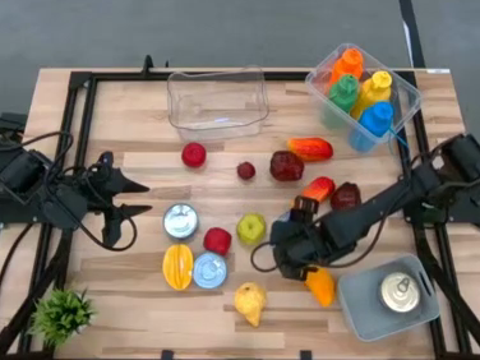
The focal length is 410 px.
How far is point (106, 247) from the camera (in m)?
0.732
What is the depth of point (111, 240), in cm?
71.1
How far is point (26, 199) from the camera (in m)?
0.662
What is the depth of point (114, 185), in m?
0.708
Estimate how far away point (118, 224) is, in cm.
72.6
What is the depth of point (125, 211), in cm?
75.4
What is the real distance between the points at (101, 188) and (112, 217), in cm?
6.5
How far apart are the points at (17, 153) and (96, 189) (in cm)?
14.2
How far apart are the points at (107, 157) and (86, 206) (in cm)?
10.3
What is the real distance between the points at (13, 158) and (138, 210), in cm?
23.7
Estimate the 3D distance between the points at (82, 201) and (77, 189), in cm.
2.3
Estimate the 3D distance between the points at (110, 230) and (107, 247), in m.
0.040
